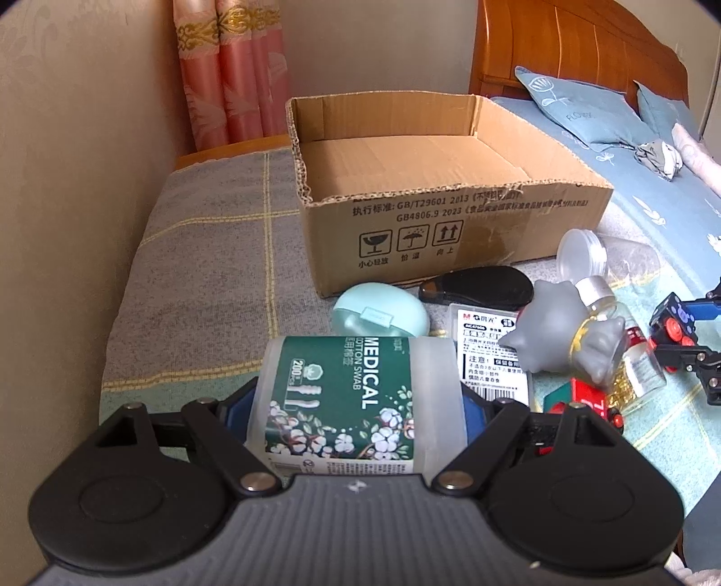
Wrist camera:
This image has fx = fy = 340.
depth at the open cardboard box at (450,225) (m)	0.202
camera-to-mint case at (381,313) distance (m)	0.197
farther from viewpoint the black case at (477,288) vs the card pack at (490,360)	black case
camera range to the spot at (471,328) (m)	0.203
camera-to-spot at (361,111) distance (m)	0.359
